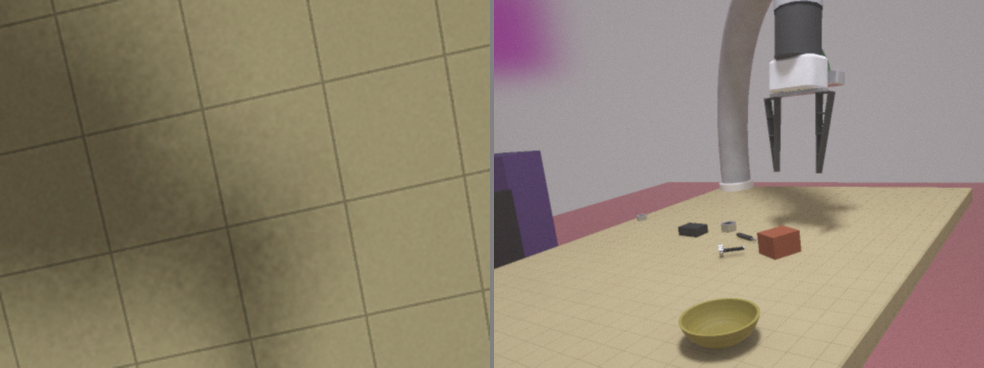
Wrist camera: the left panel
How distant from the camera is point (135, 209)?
0.755ft

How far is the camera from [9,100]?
22.4 centimetres

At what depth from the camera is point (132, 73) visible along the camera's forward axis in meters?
0.23

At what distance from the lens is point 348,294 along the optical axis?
0.782 feet
